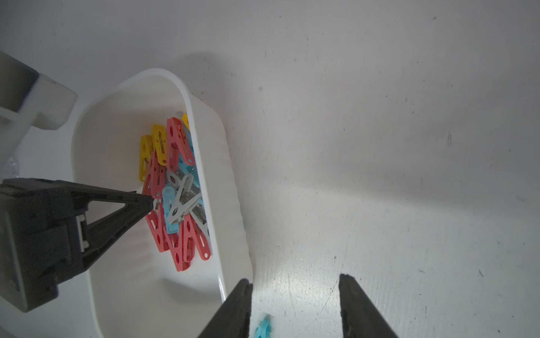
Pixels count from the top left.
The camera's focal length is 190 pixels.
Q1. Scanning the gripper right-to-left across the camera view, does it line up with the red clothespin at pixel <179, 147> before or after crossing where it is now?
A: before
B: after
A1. B

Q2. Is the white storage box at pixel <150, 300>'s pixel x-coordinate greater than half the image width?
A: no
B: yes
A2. A

